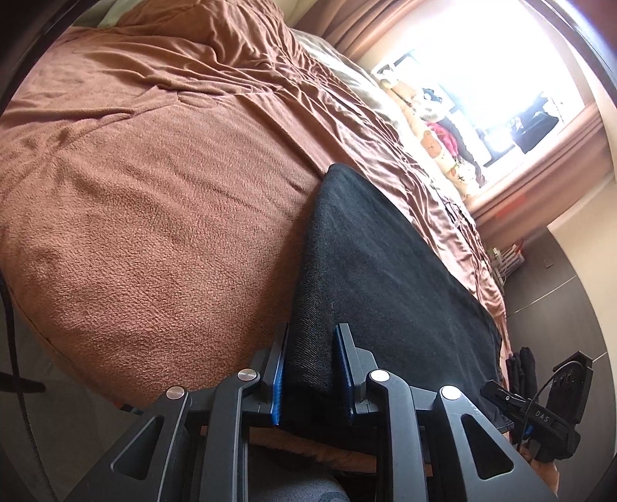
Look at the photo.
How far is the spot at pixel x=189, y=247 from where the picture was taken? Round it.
around 13 centimetres
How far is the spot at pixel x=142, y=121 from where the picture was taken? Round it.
around 14 centimetres
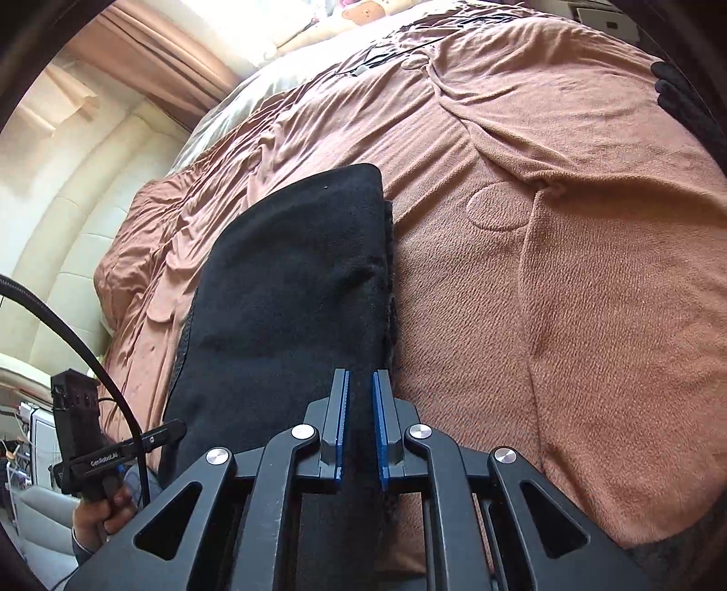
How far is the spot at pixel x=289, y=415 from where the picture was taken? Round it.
around 16 centimetres
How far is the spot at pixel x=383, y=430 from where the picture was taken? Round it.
around 8 centimetres
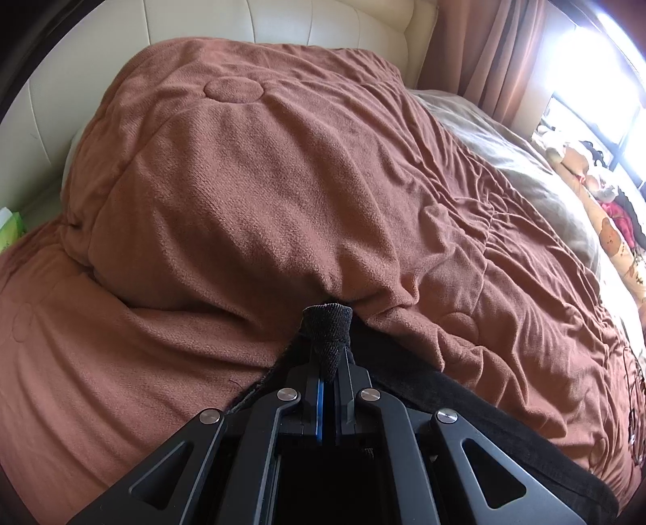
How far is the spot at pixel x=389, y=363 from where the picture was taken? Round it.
around 17 centimetres
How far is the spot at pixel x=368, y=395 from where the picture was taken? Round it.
around 7 centimetres
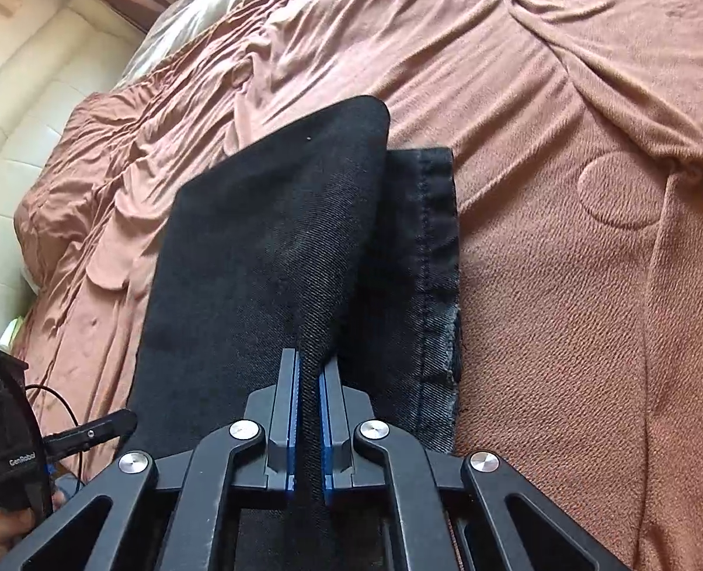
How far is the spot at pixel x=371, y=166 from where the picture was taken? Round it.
around 17 centimetres
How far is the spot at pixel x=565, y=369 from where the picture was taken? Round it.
around 14 centimetres
